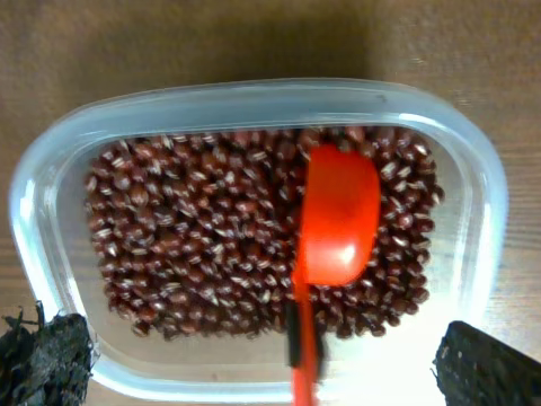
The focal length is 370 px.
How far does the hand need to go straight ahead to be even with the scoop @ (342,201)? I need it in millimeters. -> 46
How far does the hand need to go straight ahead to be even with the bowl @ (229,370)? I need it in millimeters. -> 36
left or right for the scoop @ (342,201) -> right
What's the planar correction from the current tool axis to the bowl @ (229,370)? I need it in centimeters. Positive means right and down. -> -1.7, 5.4
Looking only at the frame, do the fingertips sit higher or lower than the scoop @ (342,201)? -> lower
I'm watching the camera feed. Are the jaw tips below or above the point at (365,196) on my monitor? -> below
